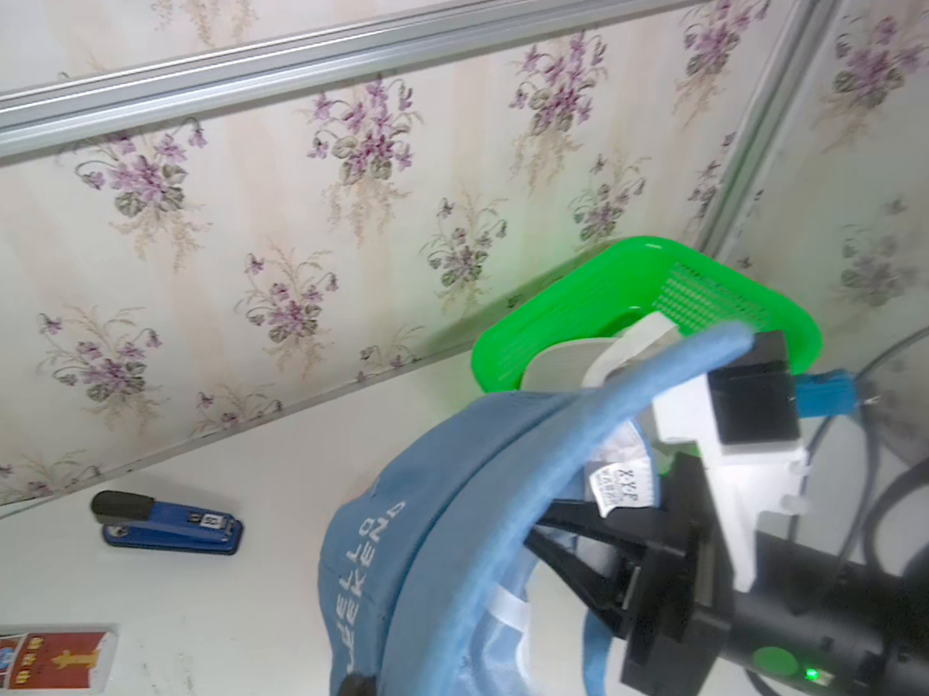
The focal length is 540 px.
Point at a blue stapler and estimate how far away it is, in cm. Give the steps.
Pixel: (144, 522)
Opposite edges: (94, 516), (242, 532)
Size in pixels = √((242 - 94)² + (532 - 516)²) = 149 px
True size ≈ 15.0 cm
Depth = focal length × true size / size in pixels = 540 × 15.0 / 149 = 54.4 cm
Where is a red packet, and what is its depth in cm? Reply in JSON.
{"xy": [23, 657], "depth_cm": 50.9}
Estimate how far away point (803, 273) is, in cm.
76.4
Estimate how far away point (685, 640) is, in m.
0.211
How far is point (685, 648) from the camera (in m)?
0.213
